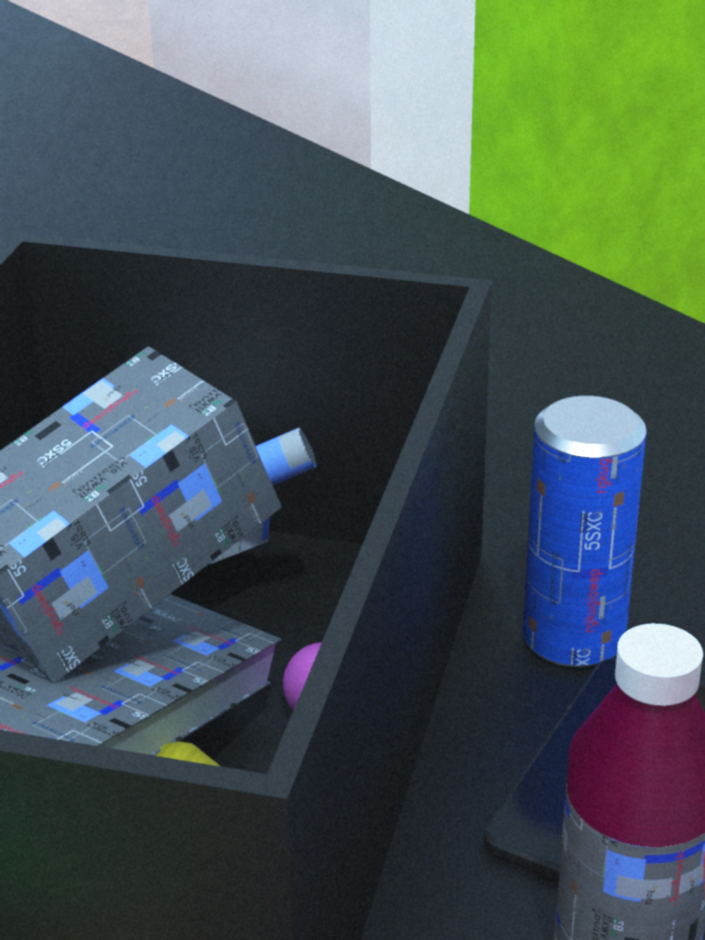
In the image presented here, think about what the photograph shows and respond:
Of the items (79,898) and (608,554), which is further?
(608,554)

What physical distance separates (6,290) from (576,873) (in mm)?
435

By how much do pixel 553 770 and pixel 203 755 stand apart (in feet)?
0.55

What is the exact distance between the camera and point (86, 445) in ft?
2.34

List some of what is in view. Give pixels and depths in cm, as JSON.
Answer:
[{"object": "can", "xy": [582, 529], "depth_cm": 81.0}]

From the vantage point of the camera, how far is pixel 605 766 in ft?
2.02

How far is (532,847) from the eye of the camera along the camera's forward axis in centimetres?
74.6

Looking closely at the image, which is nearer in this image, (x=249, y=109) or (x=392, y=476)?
(x=392, y=476)

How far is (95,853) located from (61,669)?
13.7cm

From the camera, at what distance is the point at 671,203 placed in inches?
80.28

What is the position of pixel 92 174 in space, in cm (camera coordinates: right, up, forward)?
(-21.5, 24.4, 140.0)

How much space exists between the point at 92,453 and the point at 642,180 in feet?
4.57

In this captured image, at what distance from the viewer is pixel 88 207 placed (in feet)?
4.42

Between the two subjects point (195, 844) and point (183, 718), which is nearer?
point (195, 844)

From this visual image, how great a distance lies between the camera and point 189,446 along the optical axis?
0.70m

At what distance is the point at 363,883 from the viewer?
2.310 feet

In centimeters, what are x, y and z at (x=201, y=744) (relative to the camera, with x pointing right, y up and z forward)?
(-7.3, -13.2, 81.2)

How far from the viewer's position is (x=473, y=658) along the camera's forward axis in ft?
2.85
